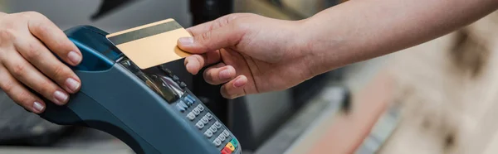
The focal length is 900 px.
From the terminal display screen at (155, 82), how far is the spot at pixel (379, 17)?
They're about 33.1 centimeters apart.
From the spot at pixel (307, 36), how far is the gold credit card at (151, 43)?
They're about 23.2 centimeters apart.
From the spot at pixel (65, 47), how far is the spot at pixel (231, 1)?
They're about 50.8 centimeters apart.
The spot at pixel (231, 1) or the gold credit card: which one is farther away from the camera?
The spot at pixel (231, 1) is more distant.
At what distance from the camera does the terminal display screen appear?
Roughly 92.6 centimeters from the viewpoint.
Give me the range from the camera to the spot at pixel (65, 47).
I'd estimate 89.0 centimeters.
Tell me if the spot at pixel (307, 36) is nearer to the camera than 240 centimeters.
yes
